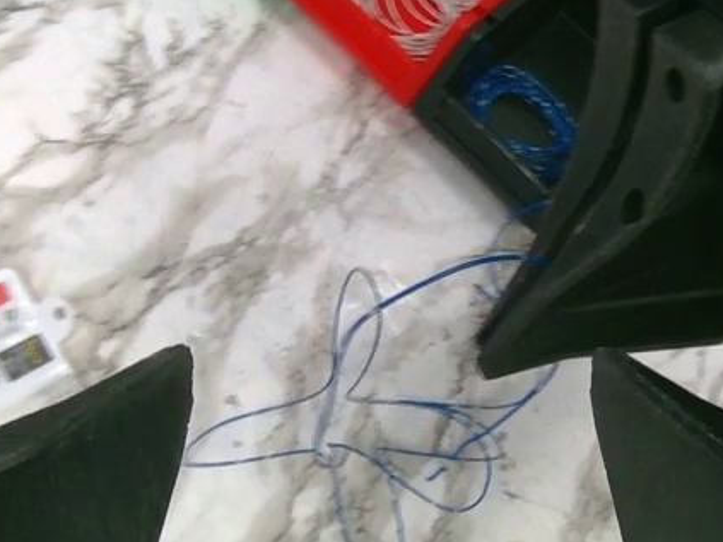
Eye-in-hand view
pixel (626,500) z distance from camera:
11.9cm
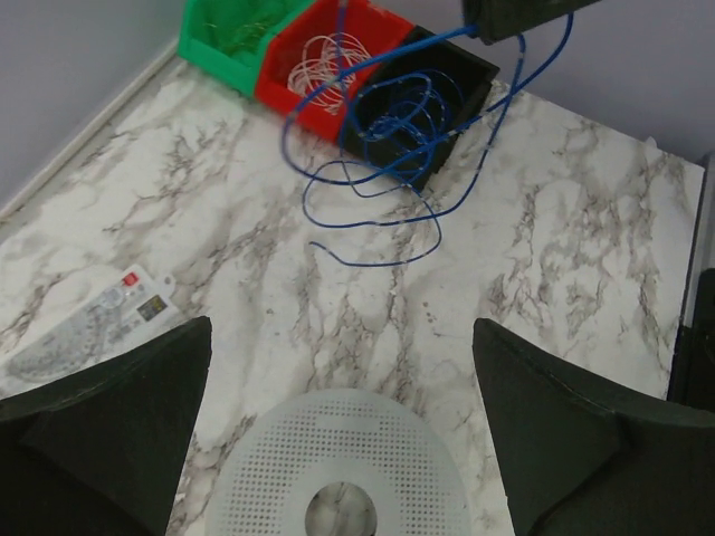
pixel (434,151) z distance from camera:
48.8cm
